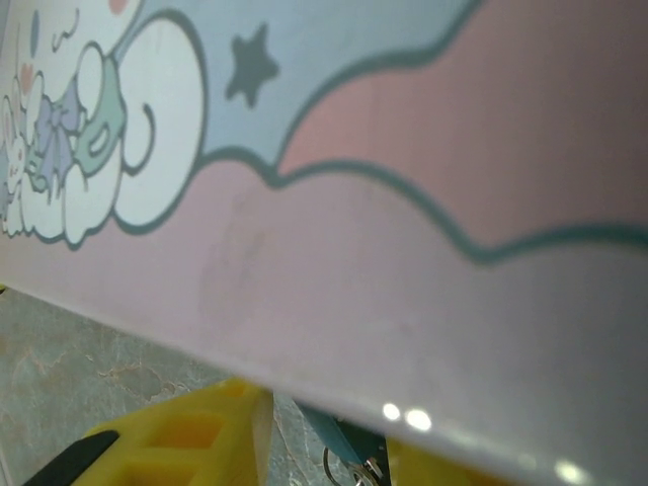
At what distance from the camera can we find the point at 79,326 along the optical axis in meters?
0.269

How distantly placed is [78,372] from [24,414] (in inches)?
5.94

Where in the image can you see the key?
(356, 473)

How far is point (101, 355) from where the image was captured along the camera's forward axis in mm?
241

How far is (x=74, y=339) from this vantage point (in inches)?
10.81

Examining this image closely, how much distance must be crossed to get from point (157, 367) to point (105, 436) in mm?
142

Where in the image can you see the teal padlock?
[328, 429]

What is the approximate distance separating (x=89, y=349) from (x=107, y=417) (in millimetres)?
48

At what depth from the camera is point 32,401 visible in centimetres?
34.0

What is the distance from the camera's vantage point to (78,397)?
0.265 meters

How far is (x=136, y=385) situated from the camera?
20.7 centimetres

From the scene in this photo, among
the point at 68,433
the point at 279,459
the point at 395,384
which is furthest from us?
the point at 68,433

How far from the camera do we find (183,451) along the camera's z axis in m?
0.059

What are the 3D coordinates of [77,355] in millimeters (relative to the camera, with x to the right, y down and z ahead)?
(-173, 80, 270)

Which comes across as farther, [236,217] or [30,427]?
[30,427]

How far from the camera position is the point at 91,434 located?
0.208ft

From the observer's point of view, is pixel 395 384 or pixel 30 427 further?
pixel 30 427

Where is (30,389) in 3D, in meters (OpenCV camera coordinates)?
(-0.261, 0.132, 0.345)
